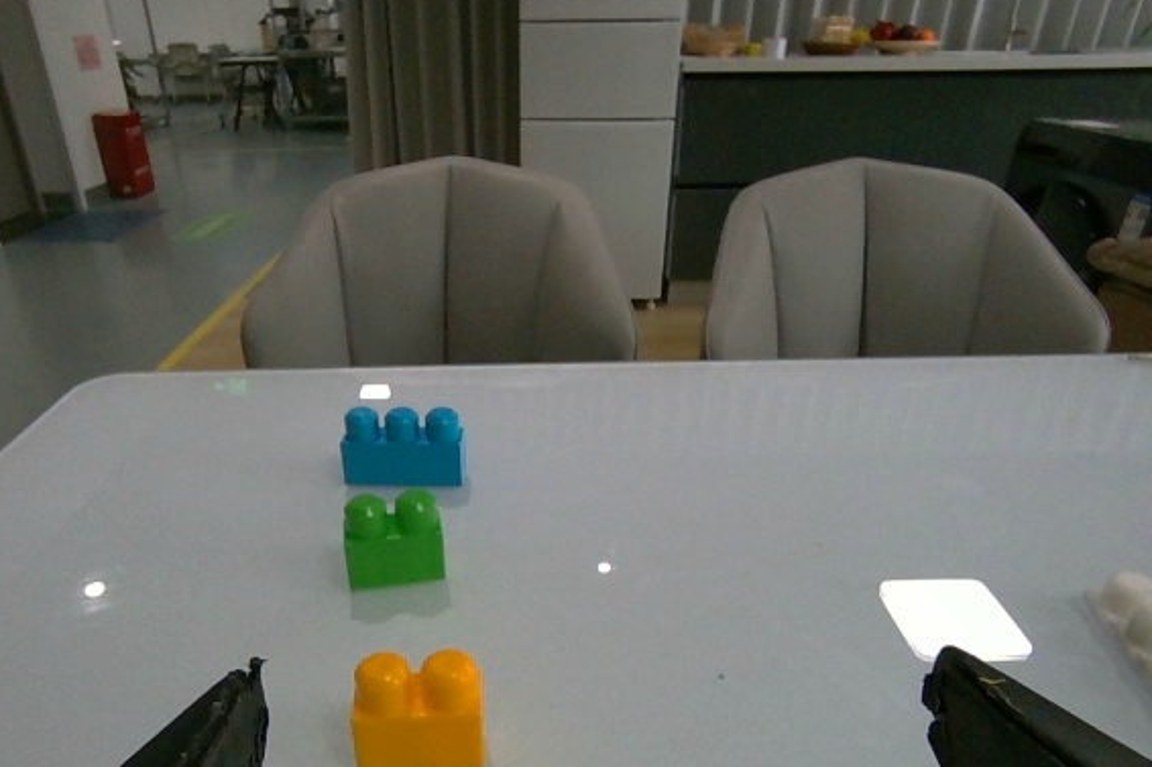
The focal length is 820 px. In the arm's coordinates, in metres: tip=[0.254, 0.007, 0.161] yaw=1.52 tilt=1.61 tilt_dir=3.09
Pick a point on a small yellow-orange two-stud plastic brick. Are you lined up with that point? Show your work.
Small yellow-orange two-stud plastic brick: at (422, 715)
Going straight down, the gripper lands: below the image
Error right in the image ~ -0.039 m
Error up in the image ~ 0.207 m
Image right, in the arm's axes = (cos(yaw), sin(yaw)) = (cos(1.52), sin(1.52)) = (0.051, 0.999)
Image up, in the arm's axes = (-sin(yaw), cos(yaw)) = (-0.999, 0.051)
Move = error right * image right + error up * image up = -0.039 * (0.051, 0.999) + 0.207 * (-0.999, 0.051) = (-0.209, -0.028) m
Goal = tip + move = (0.254, 0.007) + (-0.209, -0.028) = (0.045, -0.021) m
Distance to move = sqrt((-0.209)**2 + (-0.028)**2) = 0.211 m
Lined up (within 0.02 m)? 0.211 >= 0.02, so no
